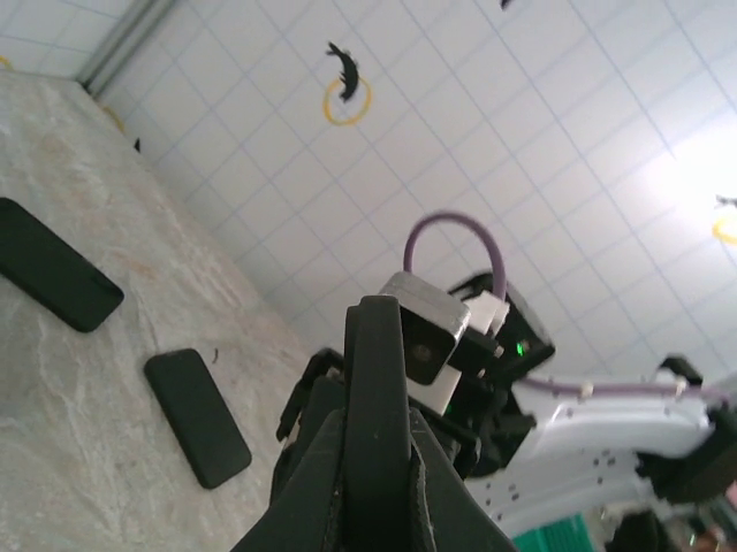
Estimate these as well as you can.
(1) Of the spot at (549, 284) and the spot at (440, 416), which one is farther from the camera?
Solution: the spot at (549, 284)
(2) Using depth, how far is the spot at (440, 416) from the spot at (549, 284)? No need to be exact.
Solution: 569mm
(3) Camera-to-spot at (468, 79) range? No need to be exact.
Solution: 657mm
